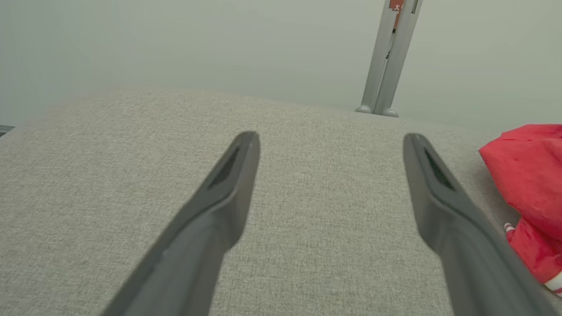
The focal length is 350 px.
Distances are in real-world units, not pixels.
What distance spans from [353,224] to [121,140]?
0.788ft

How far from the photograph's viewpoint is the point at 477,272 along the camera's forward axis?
6.2 cm

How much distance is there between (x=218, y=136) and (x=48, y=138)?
164 mm

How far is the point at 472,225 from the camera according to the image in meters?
0.070

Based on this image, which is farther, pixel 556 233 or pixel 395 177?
pixel 395 177

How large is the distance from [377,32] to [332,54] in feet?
0.346

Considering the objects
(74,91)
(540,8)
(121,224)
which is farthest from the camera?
(74,91)

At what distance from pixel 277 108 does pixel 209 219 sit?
1.259ft

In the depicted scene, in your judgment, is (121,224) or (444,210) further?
(121,224)

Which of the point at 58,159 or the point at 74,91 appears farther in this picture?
the point at 74,91

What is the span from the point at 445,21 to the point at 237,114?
0.520m

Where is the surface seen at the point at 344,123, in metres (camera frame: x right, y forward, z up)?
(0.082, 0.441, 0.045)

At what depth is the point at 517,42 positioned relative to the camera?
0.684 meters

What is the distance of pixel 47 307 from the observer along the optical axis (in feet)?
0.726

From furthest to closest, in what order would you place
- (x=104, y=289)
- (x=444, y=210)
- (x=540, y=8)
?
1. (x=540, y=8)
2. (x=104, y=289)
3. (x=444, y=210)

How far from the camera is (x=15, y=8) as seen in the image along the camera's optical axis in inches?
28.47

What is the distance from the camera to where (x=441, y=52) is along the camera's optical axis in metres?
0.711

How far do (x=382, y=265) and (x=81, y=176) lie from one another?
25.6 centimetres

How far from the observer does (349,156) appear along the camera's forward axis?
1.198ft

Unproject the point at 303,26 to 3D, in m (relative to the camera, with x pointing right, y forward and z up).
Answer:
(0.047, 0.704, 0.275)

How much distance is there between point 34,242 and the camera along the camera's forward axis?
0.257 m

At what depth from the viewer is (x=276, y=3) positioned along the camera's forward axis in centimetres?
68.4

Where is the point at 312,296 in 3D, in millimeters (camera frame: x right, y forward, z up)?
(21, 234, -89)
